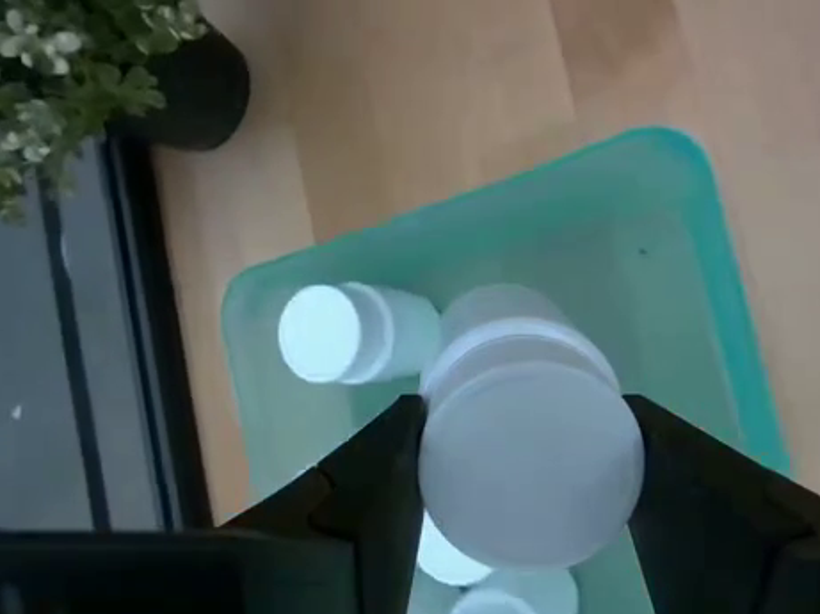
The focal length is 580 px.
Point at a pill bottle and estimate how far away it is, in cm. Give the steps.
Pixel: (529, 452)
Edge pixels: (426, 426), (637, 426)
Apparent size = 637 - 426 = 211 px
True size ≈ 3.2 cm
Distance from the camera = focal length · true size / apparent size = 580 · 3.2 / 211 = 8.8 cm
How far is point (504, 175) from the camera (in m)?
0.26
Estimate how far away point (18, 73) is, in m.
0.18
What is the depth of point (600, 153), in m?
0.18
